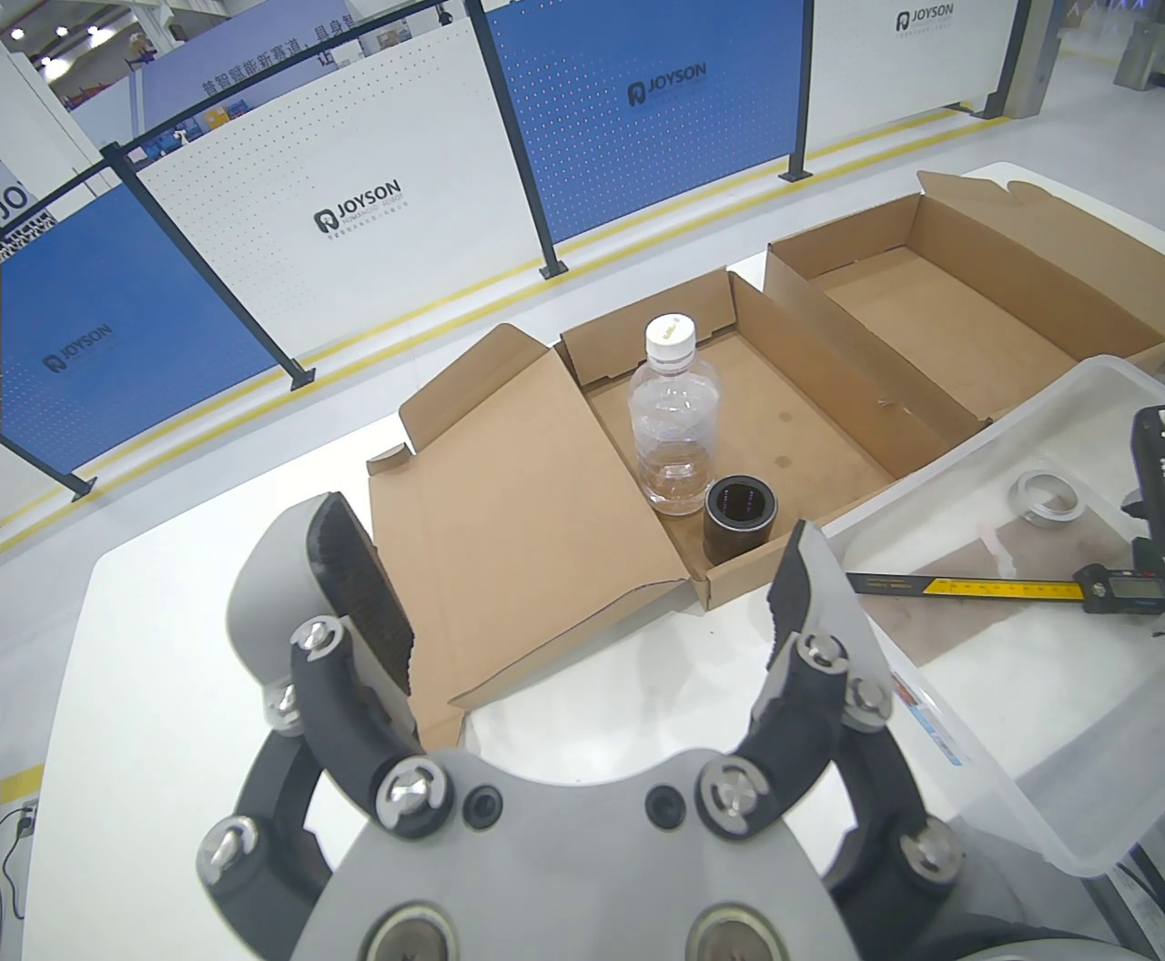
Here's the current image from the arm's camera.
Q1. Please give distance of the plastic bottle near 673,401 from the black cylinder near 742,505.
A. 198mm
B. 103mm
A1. B.

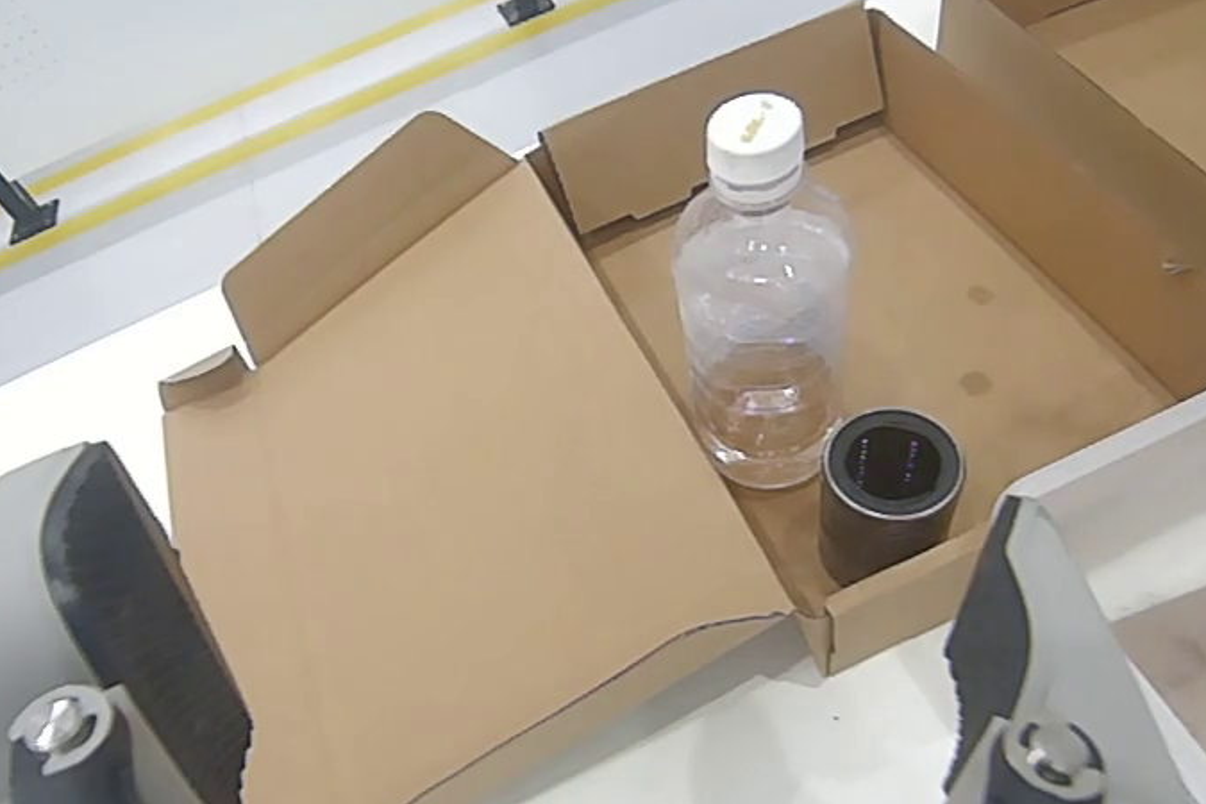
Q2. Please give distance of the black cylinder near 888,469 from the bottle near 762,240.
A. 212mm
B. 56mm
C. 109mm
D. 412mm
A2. C.

